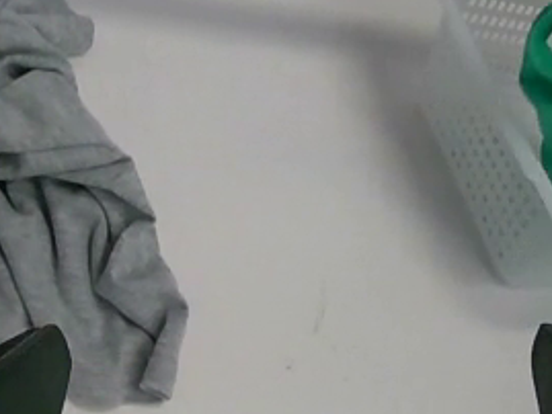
Find the distance between the spot at column 304, row 80 and the camera.
It's 25.2in away.
The spot at column 87, row 167 to the spot at column 345, row 144, how far?
Around 9.3in, point to point.
Tell me the distance from the viewpoint to the spot at column 542, row 285.
About 23.5in.
Which is the closer of the two, the spot at column 345, row 144 or the spot at column 87, row 167?
It looks like the spot at column 87, row 167 is nearer.
what depth is the spot at column 448, row 162 at
25.2in from the camera.
Range to the spot at column 319, row 216?
About 21.9in.
